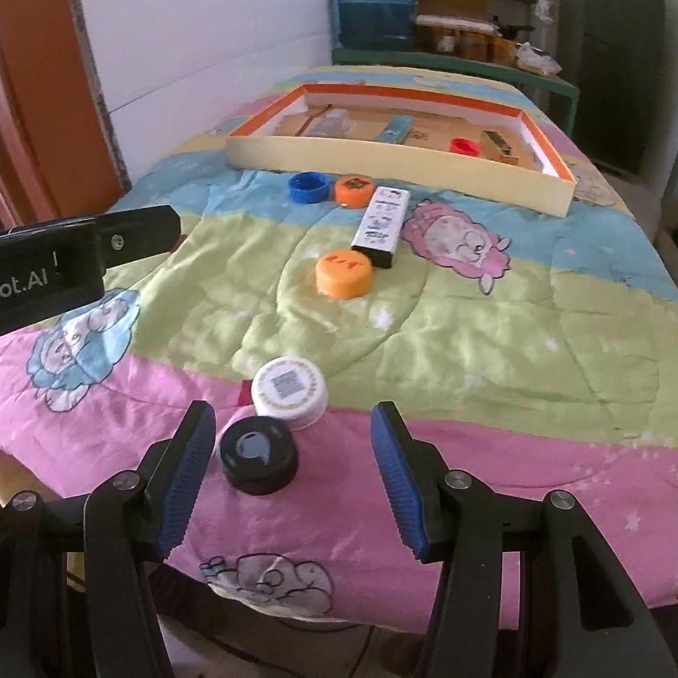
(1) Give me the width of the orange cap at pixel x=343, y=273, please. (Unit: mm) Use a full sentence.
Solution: The orange cap at pixel x=343, y=273 is approximately 29 mm in width.
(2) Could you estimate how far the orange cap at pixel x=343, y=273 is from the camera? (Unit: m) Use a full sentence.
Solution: The estimated depth of the orange cap at pixel x=343, y=273 from the camera is 0.186 m.
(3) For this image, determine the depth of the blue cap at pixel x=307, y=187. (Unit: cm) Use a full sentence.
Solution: The blue cap at pixel x=307, y=187 is at a depth of 27.2 cm.
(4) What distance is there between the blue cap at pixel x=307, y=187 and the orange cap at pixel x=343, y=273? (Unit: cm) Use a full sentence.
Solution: The segment joining the blue cap at pixel x=307, y=187 and the orange cap at pixel x=343, y=273 has a length of 11.6 cm.
